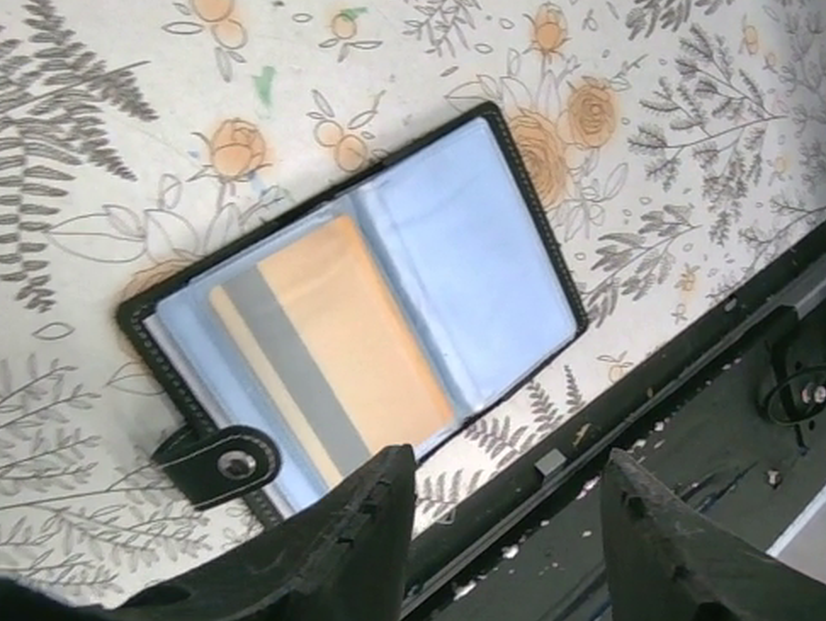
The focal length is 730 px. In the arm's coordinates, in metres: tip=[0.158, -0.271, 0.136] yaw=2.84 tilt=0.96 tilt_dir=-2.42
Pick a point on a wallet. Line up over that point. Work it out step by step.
Wallet: at (339, 337)
Where the gripper would land: (298, 397)
Gap right in the picture ≈ 0.015 m
Gap up in the picture ≈ 0.020 m
Picture right, in the arm's axes = (cos(yaw), sin(yaw)) = (cos(2.84), sin(2.84)) = (-0.955, 0.297)
Picture up, in the arm's axes = (-sin(yaw), cos(yaw)) = (-0.297, -0.955)
Move = gap right * picture right + gap up * picture up = 0.015 * (-0.955, 0.297) + 0.020 * (-0.297, -0.955) = (-0.020, -0.015) m
New position = tip + move = (0.158, -0.271) + (-0.020, -0.015) = (0.138, -0.286) m
Distance to move = sqrt((-0.020)^2 + (-0.015)^2) = 0.025 m
Lined up already (within 0.02 m)? 0.025 >= 0.02, so no
